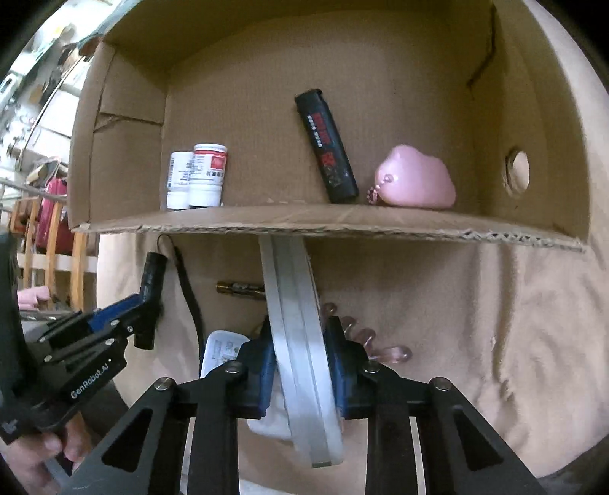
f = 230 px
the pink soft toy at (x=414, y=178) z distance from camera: 10.9 cm
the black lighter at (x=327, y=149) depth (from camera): 13.2 cm
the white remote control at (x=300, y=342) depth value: 9.1 cm
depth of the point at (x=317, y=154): 13.7 cm
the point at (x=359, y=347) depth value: 9.2 cm
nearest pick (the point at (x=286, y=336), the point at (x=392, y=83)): the point at (x=286, y=336)
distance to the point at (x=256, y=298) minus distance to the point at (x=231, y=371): 7.9 cm
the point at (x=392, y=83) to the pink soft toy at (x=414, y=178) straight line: 7.8 cm
